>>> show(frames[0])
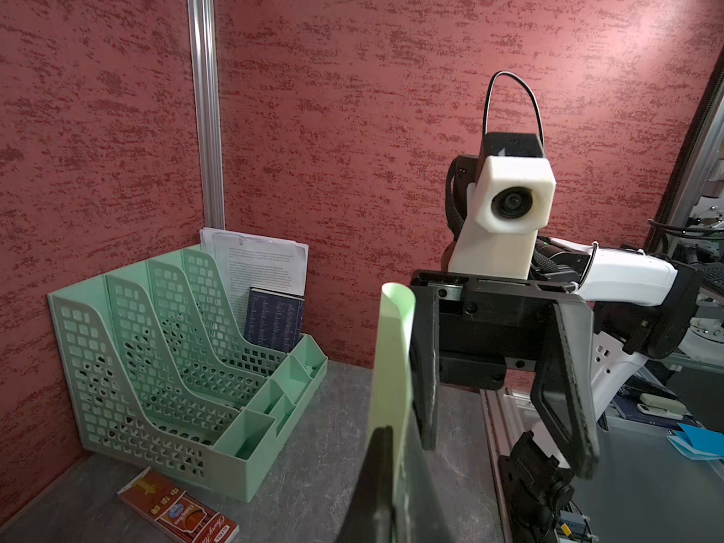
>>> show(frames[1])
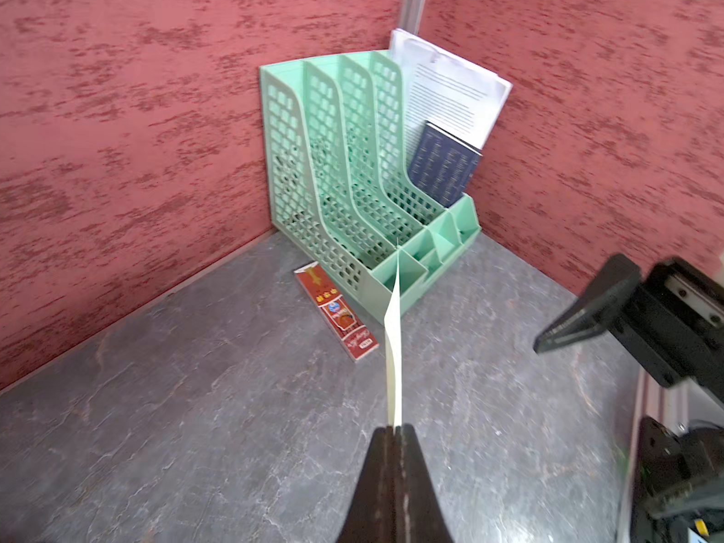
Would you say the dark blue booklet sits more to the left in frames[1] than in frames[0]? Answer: No
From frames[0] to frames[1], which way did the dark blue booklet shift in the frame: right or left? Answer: Right
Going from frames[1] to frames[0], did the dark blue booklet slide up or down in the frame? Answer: Down
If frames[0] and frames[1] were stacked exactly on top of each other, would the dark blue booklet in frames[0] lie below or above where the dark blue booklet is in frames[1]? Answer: Below
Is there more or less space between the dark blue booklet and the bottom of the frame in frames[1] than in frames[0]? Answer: More
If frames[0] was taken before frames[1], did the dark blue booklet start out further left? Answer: Yes
